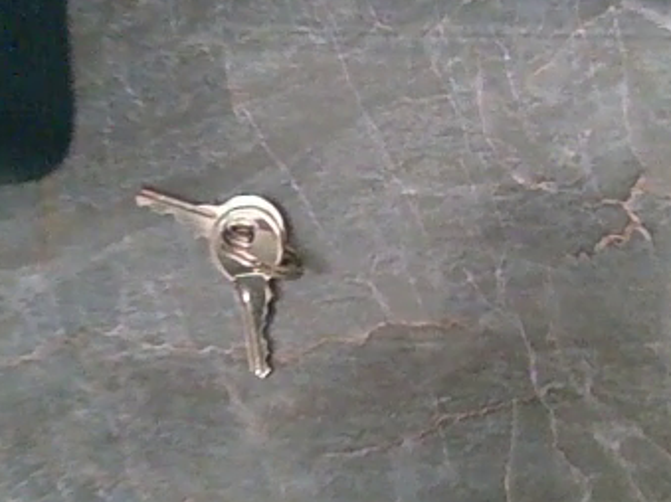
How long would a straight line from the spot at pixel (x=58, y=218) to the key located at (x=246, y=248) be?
~40 mm.
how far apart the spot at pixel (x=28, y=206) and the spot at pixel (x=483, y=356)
~93 mm.
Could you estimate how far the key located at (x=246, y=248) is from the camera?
~140 mm.
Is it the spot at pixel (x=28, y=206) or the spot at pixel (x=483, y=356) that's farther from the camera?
The spot at pixel (x=28, y=206).
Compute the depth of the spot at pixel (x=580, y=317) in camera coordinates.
~125 mm.
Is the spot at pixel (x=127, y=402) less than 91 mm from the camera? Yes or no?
No.
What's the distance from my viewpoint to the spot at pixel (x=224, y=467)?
~143 mm.
